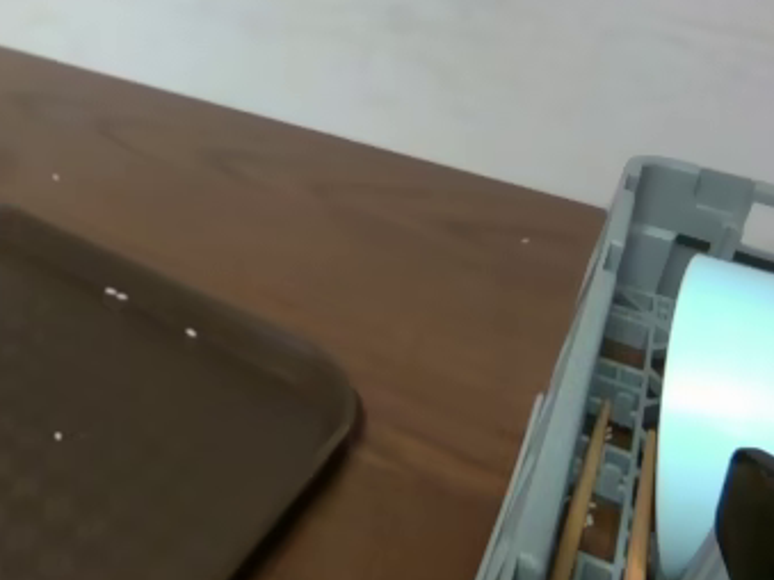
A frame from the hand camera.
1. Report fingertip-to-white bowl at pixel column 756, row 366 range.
Approximately 0.182m.
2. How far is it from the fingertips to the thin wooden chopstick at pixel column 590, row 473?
That's about 0.256m.
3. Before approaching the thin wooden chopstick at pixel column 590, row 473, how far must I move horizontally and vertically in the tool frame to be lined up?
Go 0.105m right and 0.150m down.
